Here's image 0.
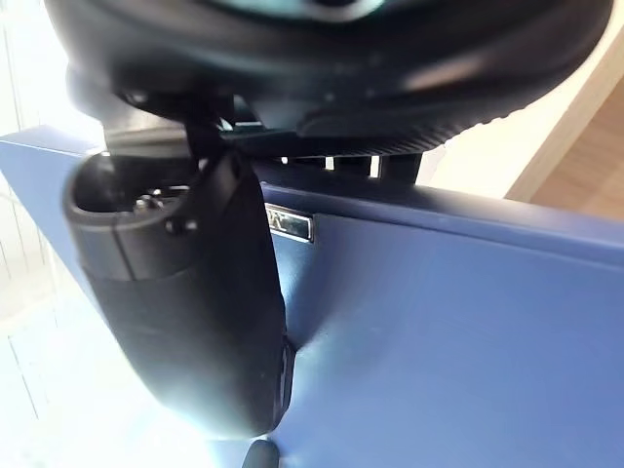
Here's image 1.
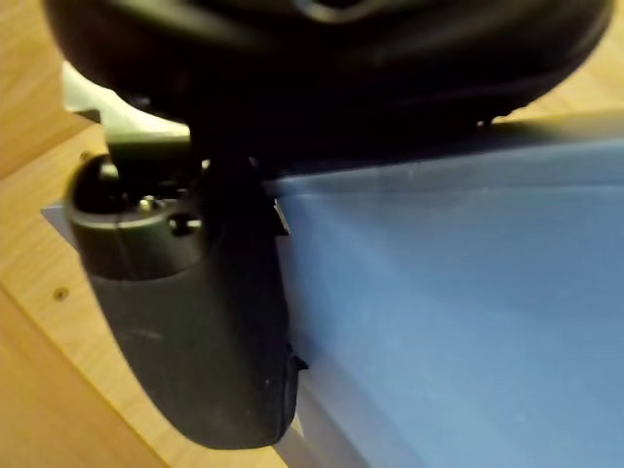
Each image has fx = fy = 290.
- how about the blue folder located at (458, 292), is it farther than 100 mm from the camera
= No
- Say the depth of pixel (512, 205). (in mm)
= 44
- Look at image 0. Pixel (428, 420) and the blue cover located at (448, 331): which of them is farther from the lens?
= pixel (428, 420)
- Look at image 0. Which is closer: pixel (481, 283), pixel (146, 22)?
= pixel (146, 22)
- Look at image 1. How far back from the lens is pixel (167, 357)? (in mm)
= 55
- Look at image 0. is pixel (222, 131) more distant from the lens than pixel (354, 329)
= No
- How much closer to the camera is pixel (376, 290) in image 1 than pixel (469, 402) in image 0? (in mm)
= 34
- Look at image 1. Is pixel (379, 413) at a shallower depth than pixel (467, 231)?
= No
